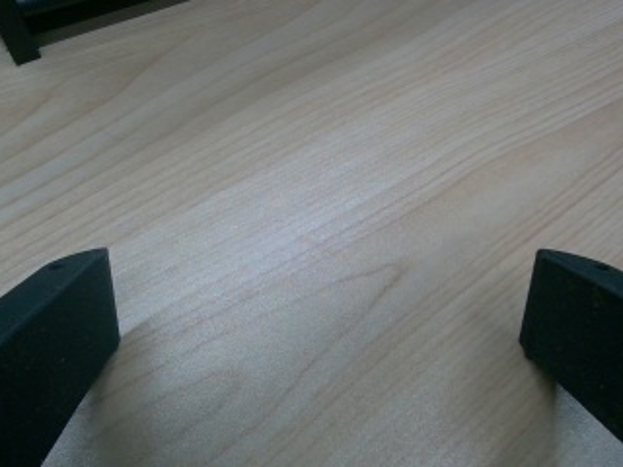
Along the camera's viewing axis, pixel [357, 144] is 9 cm out.
In the depth comparison of pixel [148, 181] and pixel [583, 45], the closer one is pixel [148, 181].
Pixel [411, 174] appears at a camera distance of 8 cm.
Relative to the camera, pixel [41, 434] sits at a depth of 4 cm.
Pixel [108, 224] lies at roughly 7 cm from the camera.
The picture puts pixel [129, 203] at a depth of 7 cm.
Going straight from pixel [108, 224] to pixel [583, 45] covers 12 cm.
Measured in 3D, the distance from pixel [411, 174] to pixel [129, 203] is 5 cm.
